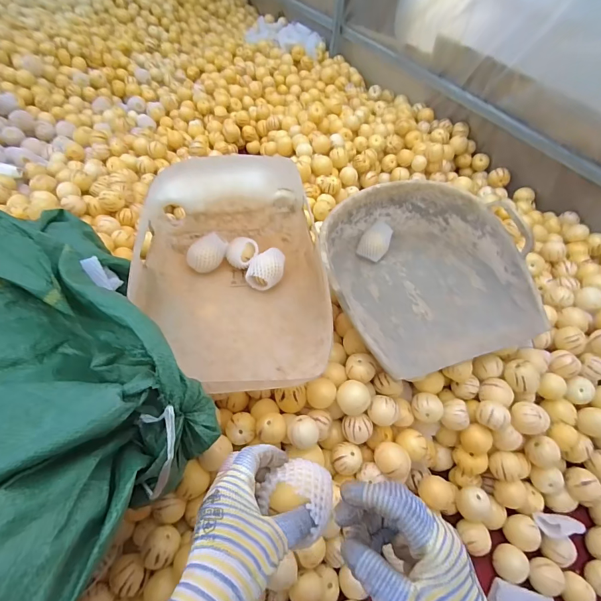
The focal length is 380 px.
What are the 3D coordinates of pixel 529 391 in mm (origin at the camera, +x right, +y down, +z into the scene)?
(460, 182, 755)

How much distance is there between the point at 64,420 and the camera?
40.9cm

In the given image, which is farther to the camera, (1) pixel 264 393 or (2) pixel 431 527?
(1) pixel 264 393

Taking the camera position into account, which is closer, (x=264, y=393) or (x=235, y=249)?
(x=264, y=393)

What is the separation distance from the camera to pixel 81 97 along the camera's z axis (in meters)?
1.51

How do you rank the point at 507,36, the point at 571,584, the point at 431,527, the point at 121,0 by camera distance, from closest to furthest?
the point at 431,527 < the point at 571,584 < the point at 507,36 < the point at 121,0

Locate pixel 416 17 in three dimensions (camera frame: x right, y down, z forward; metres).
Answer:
(0.431, -1.047, 1.393)

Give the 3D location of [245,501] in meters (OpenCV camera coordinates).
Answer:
(-0.046, 0.166, 0.311)

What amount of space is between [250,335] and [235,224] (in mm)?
251

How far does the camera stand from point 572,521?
74.2 centimetres

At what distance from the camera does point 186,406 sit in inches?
18.94

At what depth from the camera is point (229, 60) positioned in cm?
182.7

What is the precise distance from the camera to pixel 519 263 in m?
0.78

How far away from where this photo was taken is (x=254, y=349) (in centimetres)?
70.4

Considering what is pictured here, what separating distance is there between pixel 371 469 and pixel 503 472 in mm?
266

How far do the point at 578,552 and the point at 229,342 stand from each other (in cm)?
79.2

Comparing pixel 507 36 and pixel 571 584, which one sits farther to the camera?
pixel 507 36

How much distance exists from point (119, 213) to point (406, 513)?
1025 millimetres

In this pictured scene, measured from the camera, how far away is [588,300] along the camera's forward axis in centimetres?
89.7

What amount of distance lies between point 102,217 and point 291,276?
1.807 feet

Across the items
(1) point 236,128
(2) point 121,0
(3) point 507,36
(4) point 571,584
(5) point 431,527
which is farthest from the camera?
(2) point 121,0

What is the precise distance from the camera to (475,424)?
0.74 meters

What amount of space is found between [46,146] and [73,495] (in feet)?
4.33
